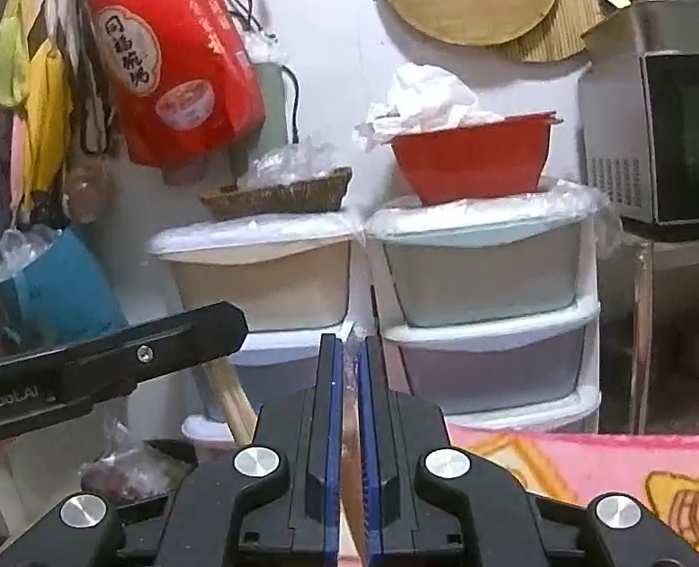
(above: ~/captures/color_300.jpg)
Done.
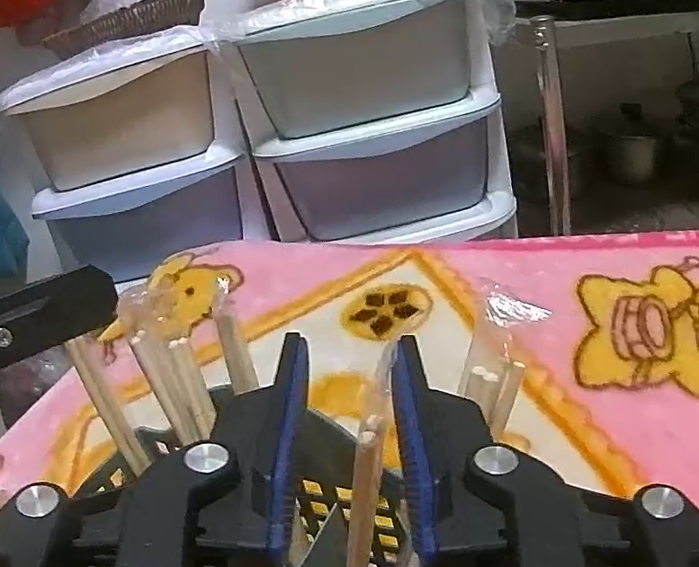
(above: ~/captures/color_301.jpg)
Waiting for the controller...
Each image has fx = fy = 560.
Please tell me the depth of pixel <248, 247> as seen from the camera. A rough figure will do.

~71 centimeters.

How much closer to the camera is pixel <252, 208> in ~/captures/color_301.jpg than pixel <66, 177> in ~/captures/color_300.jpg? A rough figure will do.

25 centimeters.

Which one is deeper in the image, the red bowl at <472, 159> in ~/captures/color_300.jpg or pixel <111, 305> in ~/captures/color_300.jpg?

Pixel <111, 305> in ~/captures/color_300.jpg.

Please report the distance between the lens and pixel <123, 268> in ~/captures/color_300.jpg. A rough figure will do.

~119 centimeters.

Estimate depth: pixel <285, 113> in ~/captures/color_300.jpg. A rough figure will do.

~109 centimeters.

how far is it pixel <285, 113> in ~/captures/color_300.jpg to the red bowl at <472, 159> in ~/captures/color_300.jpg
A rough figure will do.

~46 centimeters.

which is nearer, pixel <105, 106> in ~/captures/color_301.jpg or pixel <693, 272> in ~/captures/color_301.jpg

Pixel <693, 272> in ~/captures/color_301.jpg.

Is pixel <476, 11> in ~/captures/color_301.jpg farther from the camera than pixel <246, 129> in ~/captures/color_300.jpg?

No.

